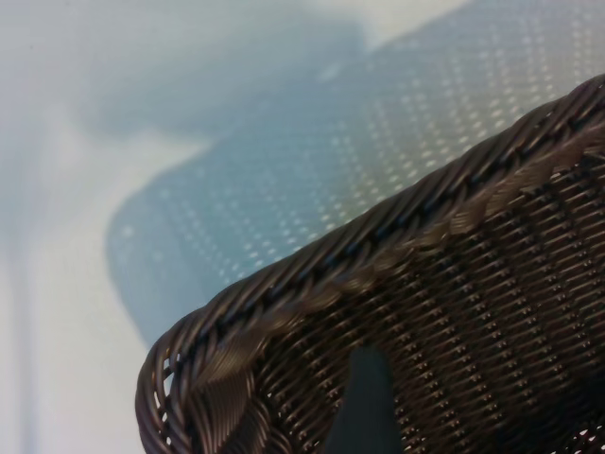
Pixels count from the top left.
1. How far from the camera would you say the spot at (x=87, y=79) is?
~27.0 cm
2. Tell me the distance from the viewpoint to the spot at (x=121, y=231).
~27.0 cm
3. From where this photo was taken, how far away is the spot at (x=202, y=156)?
~27.8 cm
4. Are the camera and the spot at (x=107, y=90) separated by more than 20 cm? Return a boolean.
True
